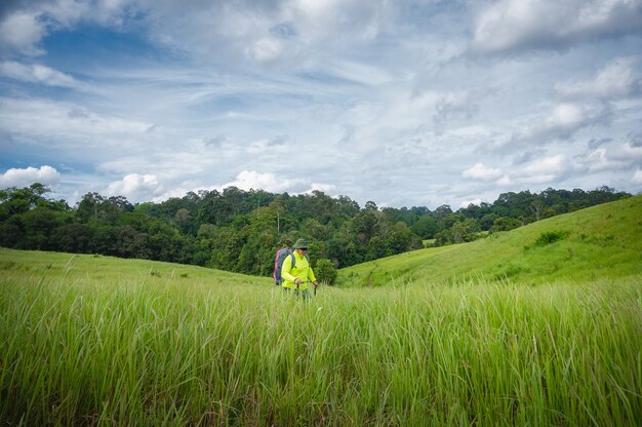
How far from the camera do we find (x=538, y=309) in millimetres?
2830

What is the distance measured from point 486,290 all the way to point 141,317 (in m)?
3.58

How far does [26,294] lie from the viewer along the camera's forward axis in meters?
2.60

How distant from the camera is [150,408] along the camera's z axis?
1.88 metres

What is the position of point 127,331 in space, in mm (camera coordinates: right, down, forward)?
(-1471, 894, 2439)

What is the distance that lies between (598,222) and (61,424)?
1331 inches

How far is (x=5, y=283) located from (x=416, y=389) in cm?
358

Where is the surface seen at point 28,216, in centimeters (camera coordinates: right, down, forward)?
(-5903, 52, 6462)

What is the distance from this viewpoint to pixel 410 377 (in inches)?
90.1

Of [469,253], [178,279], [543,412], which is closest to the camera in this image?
[543,412]

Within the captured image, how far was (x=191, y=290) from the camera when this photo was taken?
4.08 m

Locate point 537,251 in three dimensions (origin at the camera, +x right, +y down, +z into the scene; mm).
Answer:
(17846, 3164, 26375)

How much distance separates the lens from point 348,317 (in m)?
3.64

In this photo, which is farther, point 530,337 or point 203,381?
point 530,337

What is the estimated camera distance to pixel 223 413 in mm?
1925

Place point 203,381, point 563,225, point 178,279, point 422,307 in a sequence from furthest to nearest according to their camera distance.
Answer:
1. point 563,225
2. point 178,279
3. point 422,307
4. point 203,381

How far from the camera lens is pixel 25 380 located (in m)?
1.76

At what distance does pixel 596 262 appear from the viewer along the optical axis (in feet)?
70.1

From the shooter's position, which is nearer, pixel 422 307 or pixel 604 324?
pixel 604 324

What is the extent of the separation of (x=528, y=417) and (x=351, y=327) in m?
1.59

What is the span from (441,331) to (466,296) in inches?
36.5

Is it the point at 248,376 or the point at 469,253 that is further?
the point at 469,253

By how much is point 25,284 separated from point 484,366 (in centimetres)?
406
